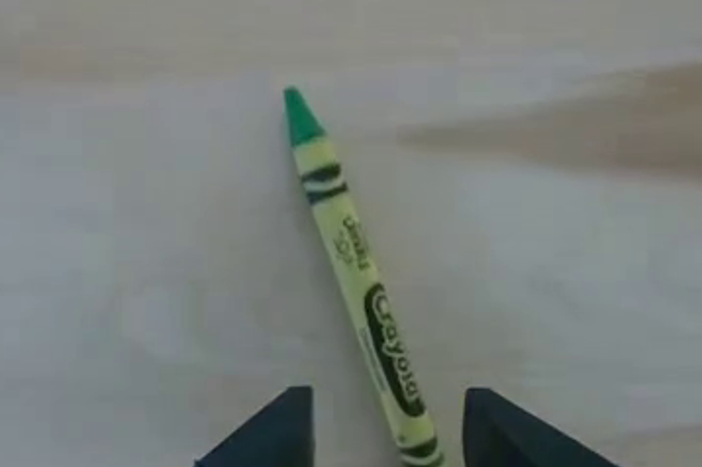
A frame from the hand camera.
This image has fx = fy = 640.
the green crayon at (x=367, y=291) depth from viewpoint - 0.13 metres.
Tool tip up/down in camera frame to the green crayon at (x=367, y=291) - Up.
